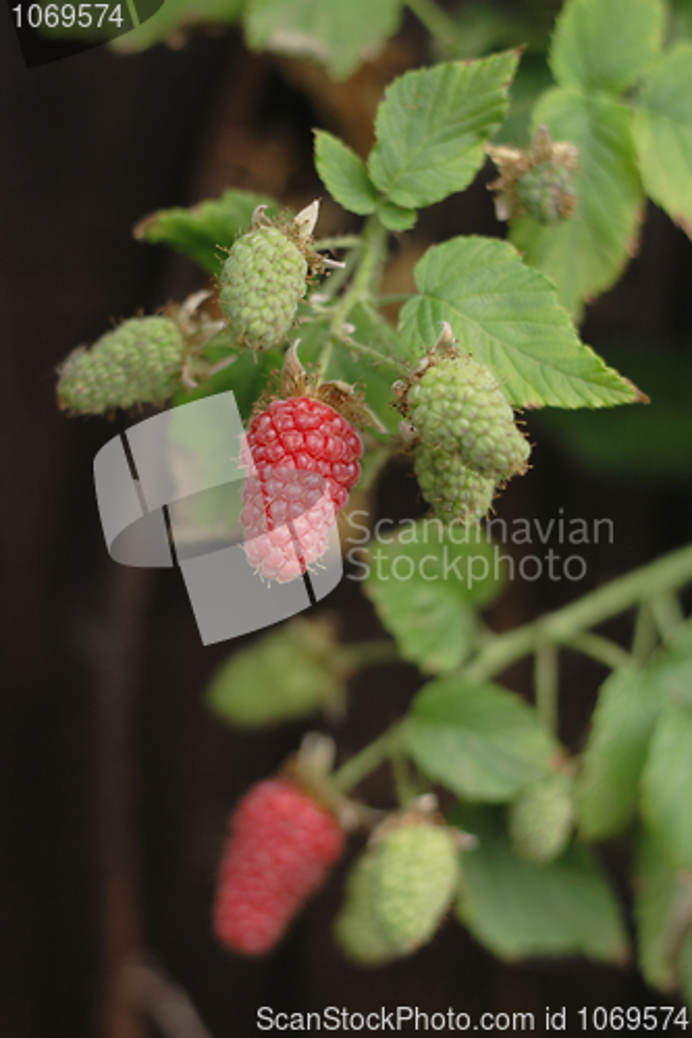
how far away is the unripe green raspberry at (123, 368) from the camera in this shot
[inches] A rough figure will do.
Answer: The unripe green raspberry at (123, 368) sits about 8 in away.
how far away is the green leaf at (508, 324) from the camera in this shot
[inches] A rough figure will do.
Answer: The green leaf at (508, 324) sits about 7 in away.
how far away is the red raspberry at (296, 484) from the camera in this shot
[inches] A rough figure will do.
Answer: The red raspberry at (296, 484) sits about 7 in away.
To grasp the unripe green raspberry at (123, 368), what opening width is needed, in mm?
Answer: About 14 mm, judging by the image.
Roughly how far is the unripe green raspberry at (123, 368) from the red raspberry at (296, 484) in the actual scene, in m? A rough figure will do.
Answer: About 0.05 m.
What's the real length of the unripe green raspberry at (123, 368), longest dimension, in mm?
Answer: 26 mm.
